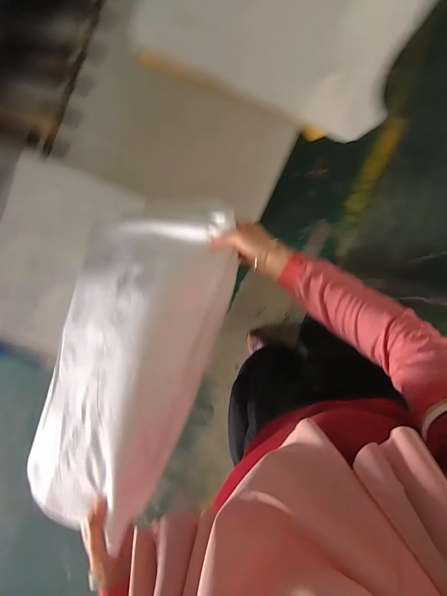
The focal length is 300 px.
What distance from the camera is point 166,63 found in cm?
68.9

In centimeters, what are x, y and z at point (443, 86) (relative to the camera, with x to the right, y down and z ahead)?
(84.9, -81.4, 114.2)

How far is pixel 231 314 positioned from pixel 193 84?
88.4 centimetres

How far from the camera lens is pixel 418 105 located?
1.21 metres

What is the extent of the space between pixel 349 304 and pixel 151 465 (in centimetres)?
35.5

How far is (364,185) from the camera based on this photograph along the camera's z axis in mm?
1320

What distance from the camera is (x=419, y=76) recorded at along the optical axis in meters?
1.20

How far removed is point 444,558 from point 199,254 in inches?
16.41

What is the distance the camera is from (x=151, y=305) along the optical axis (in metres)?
0.45

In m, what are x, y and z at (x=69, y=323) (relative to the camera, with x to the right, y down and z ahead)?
(-0.295, 0.050, 0.568)

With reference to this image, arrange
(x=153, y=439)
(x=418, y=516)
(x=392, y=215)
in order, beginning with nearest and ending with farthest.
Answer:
(x=418, y=516) < (x=153, y=439) < (x=392, y=215)

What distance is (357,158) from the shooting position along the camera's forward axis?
4.220ft

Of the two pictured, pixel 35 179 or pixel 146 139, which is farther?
pixel 146 139

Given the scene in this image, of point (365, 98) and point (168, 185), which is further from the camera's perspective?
point (168, 185)

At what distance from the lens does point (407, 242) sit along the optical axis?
1294 millimetres

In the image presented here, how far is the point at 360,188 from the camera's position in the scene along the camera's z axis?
4.372 feet

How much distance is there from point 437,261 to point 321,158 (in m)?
0.67

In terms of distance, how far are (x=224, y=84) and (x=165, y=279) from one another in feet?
1.92

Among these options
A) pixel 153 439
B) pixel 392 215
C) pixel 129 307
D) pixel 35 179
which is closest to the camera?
pixel 153 439

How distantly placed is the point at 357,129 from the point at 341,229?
1.969ft

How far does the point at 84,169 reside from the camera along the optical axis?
0.72 meters

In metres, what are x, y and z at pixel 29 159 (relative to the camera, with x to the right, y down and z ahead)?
(-0.476, -0.340, 0.727)
